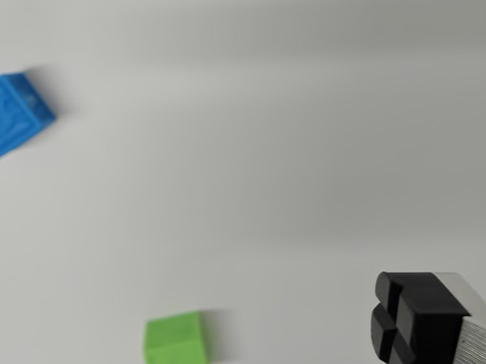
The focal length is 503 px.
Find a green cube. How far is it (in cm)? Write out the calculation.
Position in the image: (179, 352)
Edges: (145, 356), (206, 348)
Span in pixels = sqrt((206 - 145)^2 + (356 - 348)^2) = 62 px
True span ≈ 5.5 cm
Depth = focal length * true span / span in pixels = 503 * 5.5 / 62 = 44.6 cm
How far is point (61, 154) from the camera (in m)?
0.471
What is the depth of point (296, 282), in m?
0.493
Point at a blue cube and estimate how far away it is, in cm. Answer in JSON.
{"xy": [4, 114], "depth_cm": 41.9}
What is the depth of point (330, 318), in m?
0.499
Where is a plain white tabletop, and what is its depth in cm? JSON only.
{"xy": [257, 109], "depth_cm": 46.5}
